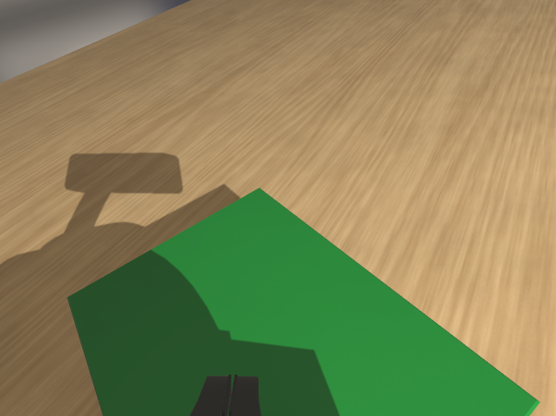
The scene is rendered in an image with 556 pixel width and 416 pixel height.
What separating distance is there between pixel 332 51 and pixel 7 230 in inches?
17.29

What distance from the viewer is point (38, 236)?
294 mm

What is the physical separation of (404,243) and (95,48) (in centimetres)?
77.6

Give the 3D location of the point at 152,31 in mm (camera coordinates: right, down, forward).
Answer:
(-270, -381, 773)

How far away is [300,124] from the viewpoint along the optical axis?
1.200ft

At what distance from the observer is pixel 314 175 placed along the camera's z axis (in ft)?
0.97

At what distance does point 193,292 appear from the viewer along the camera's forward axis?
0.15m

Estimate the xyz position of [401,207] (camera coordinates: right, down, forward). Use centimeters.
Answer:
(8.6, -0.1, 25.4)

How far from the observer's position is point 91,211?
308mm

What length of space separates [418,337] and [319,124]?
267 mm

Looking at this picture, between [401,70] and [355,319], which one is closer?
[355,319]

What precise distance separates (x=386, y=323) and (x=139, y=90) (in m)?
0.49

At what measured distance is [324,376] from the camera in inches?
4.74

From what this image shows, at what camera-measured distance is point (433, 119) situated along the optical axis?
33.3cm

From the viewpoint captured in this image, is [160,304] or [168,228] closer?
[160,304]

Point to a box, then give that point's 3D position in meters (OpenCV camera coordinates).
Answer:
(278, 332), at (0.000, 0.046, 0.135)

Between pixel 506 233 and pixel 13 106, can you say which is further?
pixel 13 106

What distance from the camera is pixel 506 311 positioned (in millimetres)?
187
